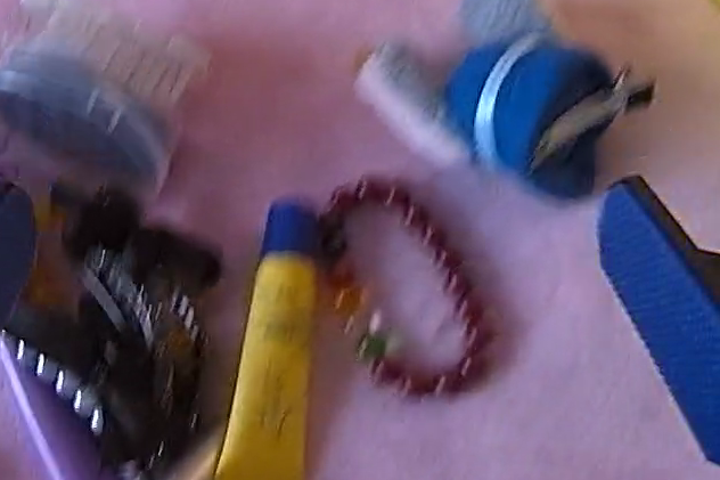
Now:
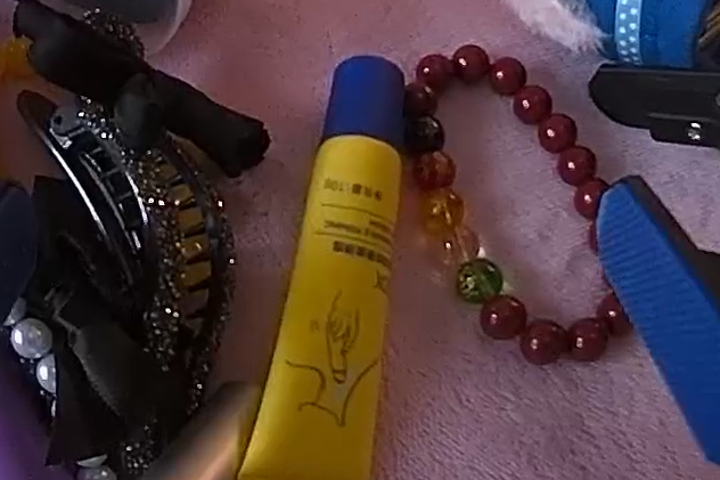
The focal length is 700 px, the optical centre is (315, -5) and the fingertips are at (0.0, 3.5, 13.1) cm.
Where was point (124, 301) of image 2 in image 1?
[139, 373]
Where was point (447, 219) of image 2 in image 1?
[349, 303]
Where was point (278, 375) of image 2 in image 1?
[236, 413]
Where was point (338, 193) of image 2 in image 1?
[270, 294]
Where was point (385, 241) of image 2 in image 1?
[303, 323]
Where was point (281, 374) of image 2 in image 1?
[238, 412]
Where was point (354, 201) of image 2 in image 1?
[280, 298]
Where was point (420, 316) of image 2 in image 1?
[333, 370]
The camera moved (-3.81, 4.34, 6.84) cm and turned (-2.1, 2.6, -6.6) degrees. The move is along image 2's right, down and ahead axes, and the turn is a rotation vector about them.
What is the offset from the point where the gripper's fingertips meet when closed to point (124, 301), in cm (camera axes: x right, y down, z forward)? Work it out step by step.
In image 1: (139, 373)
Lens distortion: too large to triangulate
Depth ≈ 11.2 cm
Right of the camera ≈ -3.4 cm
Down from the camera ≈ 5.4 cm
From the fingertips = (right, down, depth) - fingertips = (-3.4, 5.4, 11.2) - (0.0, 3.5, 13.1) = (-3.4, 1.9, -1.9) cm
Between the fingers? maybe
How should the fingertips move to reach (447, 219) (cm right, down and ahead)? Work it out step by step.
In image 1: (349, 303)
Lens distortion: large, but it has little effect on this depth
Corrected for the turn = (349, 303) rotated by (2.1, -2.6, 6.6) degrees = (283, 273)
Disparity in x = 283 - 447 = -164 px
Pixels from centre = 283 - 315 = -32 px
Depth = (focal length × move right - pixels from centre × move ahead) / disparity = (700 × (-3.81) - (-32) × 6.84) / (-164) = (-2667 - (-218.88)) / (-164) = -2448.12 / (-164) = 14.9 cm
Right of the camera ≈ 3.0 cm
Down from the camera ≈ 5.0 cm
From the fingertips = (right, down, depth) - fingertips = (3.0, 5.0, 14.9) - (0.0, 3.5, 13.1) = (3.0, 1.5, 1.8) cm
Between the fingers? no
